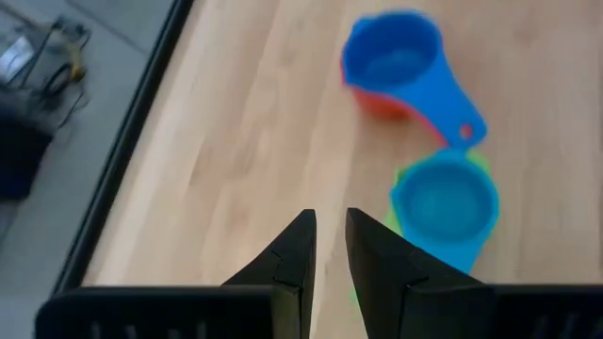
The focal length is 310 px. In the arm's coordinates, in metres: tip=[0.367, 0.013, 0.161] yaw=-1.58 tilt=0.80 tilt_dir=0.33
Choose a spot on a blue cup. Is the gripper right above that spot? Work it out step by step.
Blue cup: pixel (396, 57)
Going straight down, the gripper lands at: (381, 266)
Offset right in the picture ≈ 0.035 m
Offset up in the picture ≈ 0.181 m
Picture right, in the arm's axes = (cos(yaw), sin(yaw)) = (cos(-1.58), sin(-1.58)) = (-0.009, -1.000)
Picture up, in the arm's axes = (-sin(yaw), cos(yaw)) = (1.000, -0.009)
Move = offset right · picture right + offset up · picture up = 0.035 · (-0.009, -1.000) + 0.181 · (1.000, -0.009) = (0.181, -0.037) m
Goal = tip + move = (0.367, 0.013) + (0.181, -0.037) = (0.548, -0.024) m
Distance to move = √(0.181² + (-0.037)²) = 0.185 m
Lined up (within 0.02 m)? 0.185 ≥ 0.02, so no
